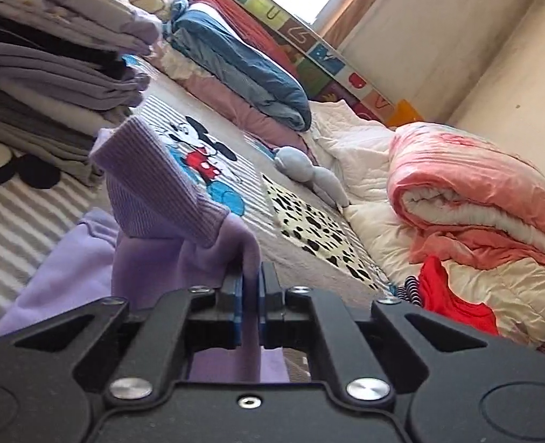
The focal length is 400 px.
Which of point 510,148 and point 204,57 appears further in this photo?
point 510,148

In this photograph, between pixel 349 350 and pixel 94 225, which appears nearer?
pixel 349 350

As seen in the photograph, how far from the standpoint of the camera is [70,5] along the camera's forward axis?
0.357 meters

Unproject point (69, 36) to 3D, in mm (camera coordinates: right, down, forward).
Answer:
(-230, -206, 378)

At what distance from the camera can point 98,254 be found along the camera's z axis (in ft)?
1.118

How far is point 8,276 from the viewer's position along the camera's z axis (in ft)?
0.862

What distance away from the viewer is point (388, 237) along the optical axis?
1026mm

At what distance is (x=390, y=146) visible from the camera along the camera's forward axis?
1320 mm

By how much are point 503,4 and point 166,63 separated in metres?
1.776

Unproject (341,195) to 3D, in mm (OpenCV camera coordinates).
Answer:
(200, -74, 1159)

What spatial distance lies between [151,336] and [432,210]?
97.6 centimetres

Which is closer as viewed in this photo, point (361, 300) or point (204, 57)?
point (361, 300)

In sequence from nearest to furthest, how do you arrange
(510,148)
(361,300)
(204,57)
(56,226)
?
1. (56,226)
2. (361,300)
3. (204,57)
4. (510,148)

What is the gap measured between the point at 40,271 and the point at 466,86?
2125 millimetres

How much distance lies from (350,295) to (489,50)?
5.855 ft

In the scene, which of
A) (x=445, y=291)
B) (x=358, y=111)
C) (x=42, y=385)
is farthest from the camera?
(x=358, y=111)

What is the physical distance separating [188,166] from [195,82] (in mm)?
556

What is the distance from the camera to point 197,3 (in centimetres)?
128.2

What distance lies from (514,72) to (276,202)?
1595 millimetres

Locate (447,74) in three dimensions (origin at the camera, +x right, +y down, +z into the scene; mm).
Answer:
(904, -723, 1809)

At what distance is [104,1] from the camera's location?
1.222 feet

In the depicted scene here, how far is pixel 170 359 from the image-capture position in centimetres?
7.0

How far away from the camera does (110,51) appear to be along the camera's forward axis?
1.371ft
